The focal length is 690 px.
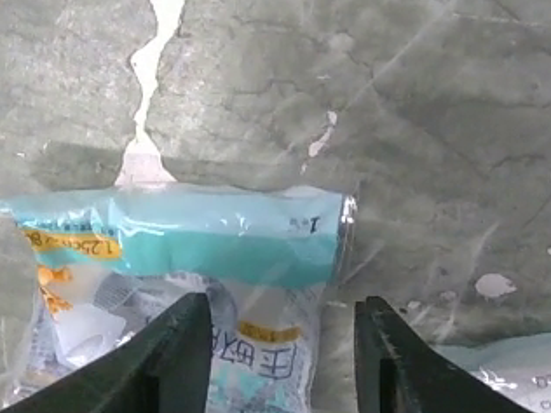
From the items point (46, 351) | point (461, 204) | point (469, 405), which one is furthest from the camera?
point (46, 351)

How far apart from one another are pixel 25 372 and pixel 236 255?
81 mm

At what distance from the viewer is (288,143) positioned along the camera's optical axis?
0.460 feet

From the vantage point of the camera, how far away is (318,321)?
0.516ft

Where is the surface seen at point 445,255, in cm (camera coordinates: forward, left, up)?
(14.9, -3.7, -1.1)

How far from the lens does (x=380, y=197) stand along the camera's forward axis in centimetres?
14.4

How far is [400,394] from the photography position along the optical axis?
0.289 ft

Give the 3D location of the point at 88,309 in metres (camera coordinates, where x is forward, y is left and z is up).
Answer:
(0.152, 0.041, -0.023)

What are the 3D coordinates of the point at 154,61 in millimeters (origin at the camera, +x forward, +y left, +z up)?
(135, 23, 28)

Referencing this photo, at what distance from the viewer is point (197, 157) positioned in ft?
0.47

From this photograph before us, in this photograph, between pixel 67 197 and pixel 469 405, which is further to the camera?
pixel 67 197

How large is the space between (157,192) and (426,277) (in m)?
0.06

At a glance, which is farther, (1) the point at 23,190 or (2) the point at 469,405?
(1) the point at 23,190

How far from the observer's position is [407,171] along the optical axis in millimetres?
140

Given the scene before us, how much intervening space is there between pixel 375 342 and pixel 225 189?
5.2cm

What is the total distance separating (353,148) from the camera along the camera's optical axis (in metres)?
0.14

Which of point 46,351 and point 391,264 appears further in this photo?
point 46,351

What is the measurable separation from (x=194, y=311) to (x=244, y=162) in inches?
1.28

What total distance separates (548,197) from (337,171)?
0.04m

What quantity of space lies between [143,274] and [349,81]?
56 mm

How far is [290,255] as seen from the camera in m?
0.14

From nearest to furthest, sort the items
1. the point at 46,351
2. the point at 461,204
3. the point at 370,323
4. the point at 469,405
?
the point at 469,405 → the point at 370,323 → the point at 461,204 → the point at 46,351

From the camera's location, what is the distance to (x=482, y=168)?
137 millimetres
